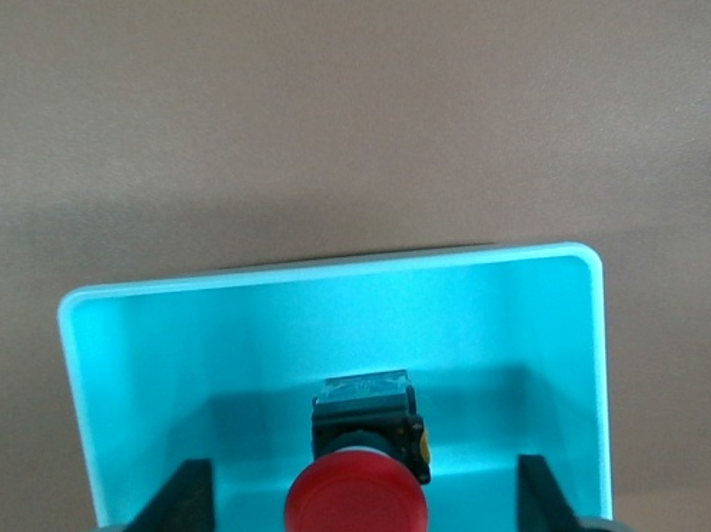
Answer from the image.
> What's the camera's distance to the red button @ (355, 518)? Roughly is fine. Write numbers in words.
Fifteen centimetres.
